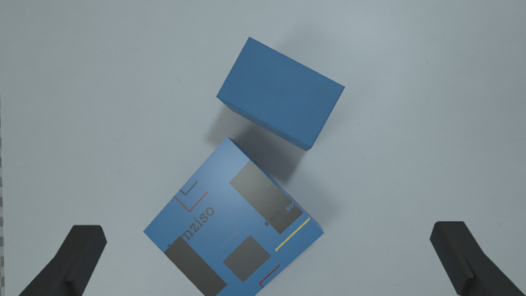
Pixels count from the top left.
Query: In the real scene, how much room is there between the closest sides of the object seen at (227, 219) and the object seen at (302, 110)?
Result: 21 mm.
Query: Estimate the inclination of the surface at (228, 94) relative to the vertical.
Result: 90°.
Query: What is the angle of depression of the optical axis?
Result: 85°.
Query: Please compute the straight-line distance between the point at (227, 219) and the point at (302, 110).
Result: 111 mm.
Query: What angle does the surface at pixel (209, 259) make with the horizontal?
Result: 16°.
